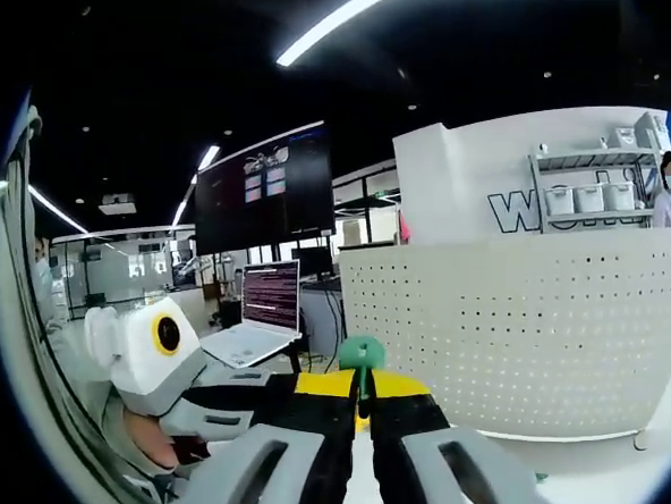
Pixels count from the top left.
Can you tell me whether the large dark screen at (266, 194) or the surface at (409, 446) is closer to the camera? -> surface at (409, 446)
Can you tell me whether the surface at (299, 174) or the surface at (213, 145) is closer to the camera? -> surface at (299, 174)
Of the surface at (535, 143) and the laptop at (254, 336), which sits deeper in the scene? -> surface at (535, 143)
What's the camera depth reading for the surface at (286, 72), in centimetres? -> 181.7
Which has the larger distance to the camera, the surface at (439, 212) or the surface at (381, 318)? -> surface at (439, 212)
